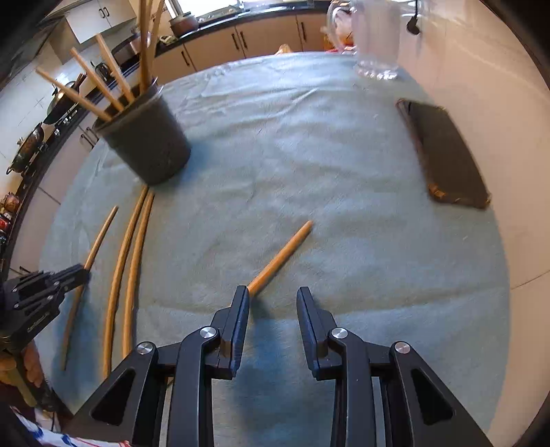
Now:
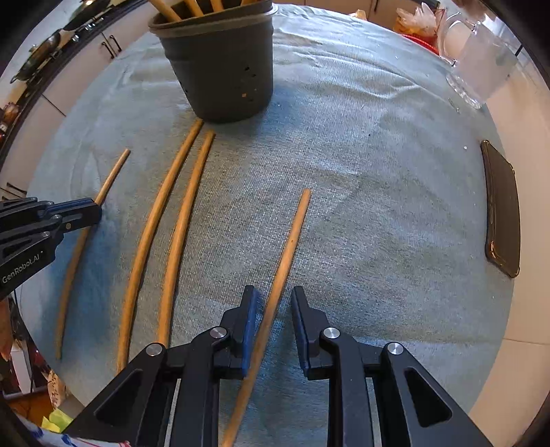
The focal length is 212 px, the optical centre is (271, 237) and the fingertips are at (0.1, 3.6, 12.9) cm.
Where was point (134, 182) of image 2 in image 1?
[110, 245]
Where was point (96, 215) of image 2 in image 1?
[86, 275]
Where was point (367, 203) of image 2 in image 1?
[263, 202]
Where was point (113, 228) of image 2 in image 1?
[99, 281]
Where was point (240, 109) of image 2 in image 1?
[167, 170]
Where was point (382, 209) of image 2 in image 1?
[279, 201]
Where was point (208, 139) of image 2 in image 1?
[149, 198]
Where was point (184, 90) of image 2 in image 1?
[129, 167]
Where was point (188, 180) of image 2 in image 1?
[140, 231]
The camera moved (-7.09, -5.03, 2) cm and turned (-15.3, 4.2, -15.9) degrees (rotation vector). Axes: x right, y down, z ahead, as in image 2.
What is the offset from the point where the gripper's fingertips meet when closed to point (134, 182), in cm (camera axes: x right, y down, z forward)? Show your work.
Match in image 1: (110, 245)
Lens distortion: too large to triangulate
Estimated depth ≈ 14.7 cm
Right of the camera ≈ -11.5 cm
Down from the camera ≈ -4.7 cm
From the fingertips = (right, down, depth) - fingertips = (-11.5, -4.7, 14.7) - (0.1, 3.6, 12.9) = (-11.6, -8.3, 1.8) cm
If I closed now, would that point be between the fingertips? no
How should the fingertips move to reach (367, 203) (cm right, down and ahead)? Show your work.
Match in image 1: (263, 202)
Lens distortion: small
Without the rotation = (263, 202) rotated by (15.3, -4.2, 15.9) degrees = (265, 137)
Shift in x = 265 - 367 = -102 px
Pixels from centre = 265 - 271 = -6 px
Depth = (focal length * move right - pixels from centre * move ahead) / shift = (212 * (-7.09) - (-6) * 2) / (-102) = (-1503.08 - (-12)) / (-102) = -1491.08 / (-102) = 14.6 cm
Right of the camera ≈ 7.2 cm
Down from the camera ≈ -2.5 cm
From the fingertips = (right, down, depth) - fingertips = (7.2, -2.5, 14.6) - (0.1, 3.6, 12.9) = (7.1, -6.1, 1.7) cm
If I closed now, would that point be between the fingertips? no
